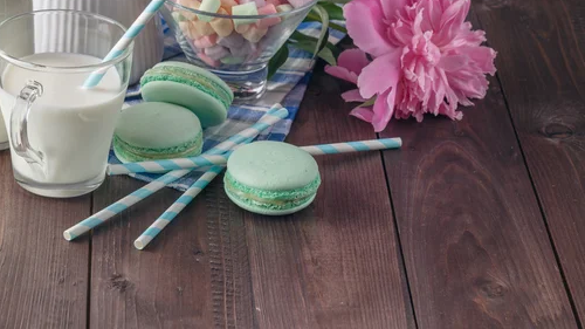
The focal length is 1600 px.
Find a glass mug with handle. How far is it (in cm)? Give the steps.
Position in the image: (59, 100)
Edge pixels: (59, 11), (61, 196)
Size in pixels = √((61 − 59)² + (196 − 11)²) = 185 px
Real size ≈ 9.3 cm
Depth = focal length × real size / size in pixels = 1600 × 9.3 / 185 = 80.4 cm
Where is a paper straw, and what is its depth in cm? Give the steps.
Position in the image: (225, 156)
Edge pixels: (110, 170), (400, 142)
Size in pixels = √((400 − 110)² + (170 − 142)²) = 291 px
Real size ≈ 15.3 cm
Depth = focal length × real size / size in pixels = 1600 × 15.3 / 291 = 84.1 cm
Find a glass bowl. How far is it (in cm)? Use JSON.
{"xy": [233, 46], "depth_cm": 89.0}
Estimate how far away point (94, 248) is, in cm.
79.2
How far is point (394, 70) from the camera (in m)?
0.89
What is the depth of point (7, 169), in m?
0.84
